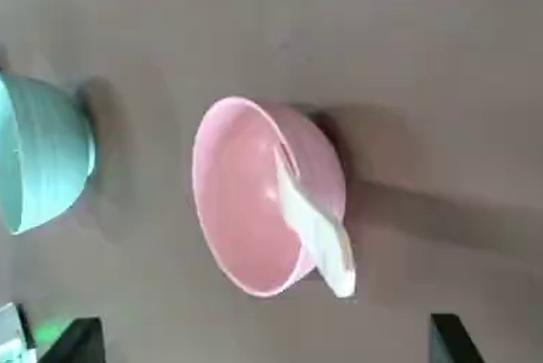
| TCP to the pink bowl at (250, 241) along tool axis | 207 mm. |
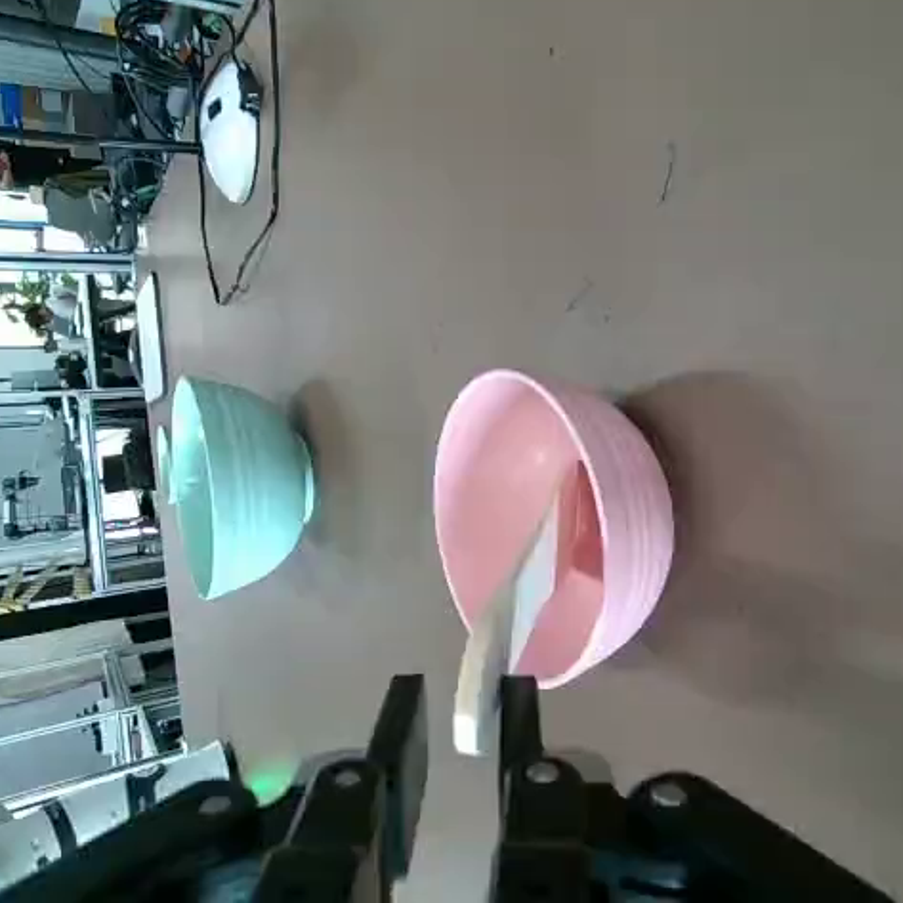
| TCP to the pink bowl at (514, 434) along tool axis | 169 mm. |
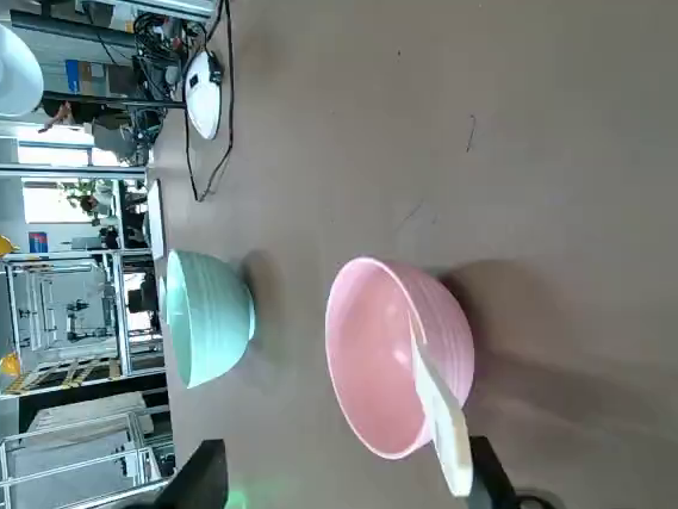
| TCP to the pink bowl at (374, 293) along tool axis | 165 mm. |
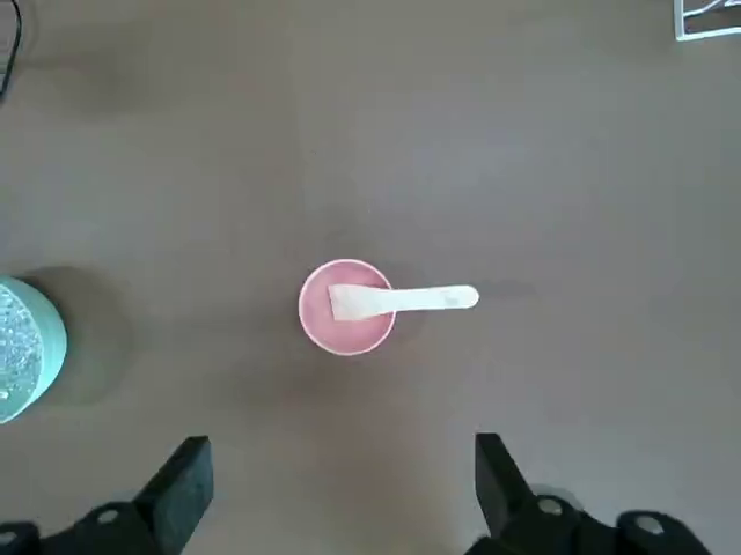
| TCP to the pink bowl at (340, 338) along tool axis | 418 mm. |
